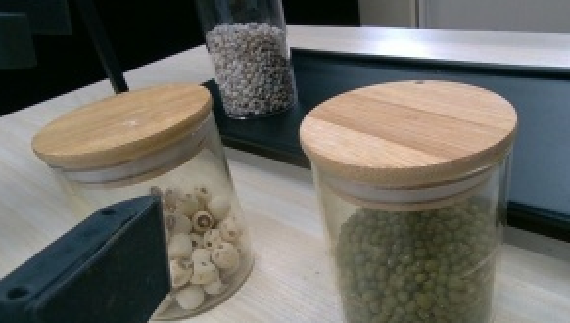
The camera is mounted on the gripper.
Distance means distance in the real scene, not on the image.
<question>Between the spot at pixel column 486, row 24 and the spot at pixel column 304, row 265, how far is it?</question>
<answer>1622 mm</answer>
<question>From where the camera sits, does the spot at pixel column 20, row 169 lie nearer than the spot at pixel column 465, row 24?</question>
<answer>yes</answer>
<question>How far is the spot at pixel column 255, row 288 from the spot at pixel column 465, row 24?</question>
<answer>1658 mm</answer>
<question>How far does the camera sit from the spot at pixel column 414, row 179?</question>
<answer>103 mm</answer>
<question>distance from the spot at pixel column 414, row 179 to the spot at pixel column 20, row 169?</question>
<answer>371 mm</answer>
<question>80 mm — is the spot at pixel column 304, row 265 closer than that to the camera?</question>
<answer>no</answer>
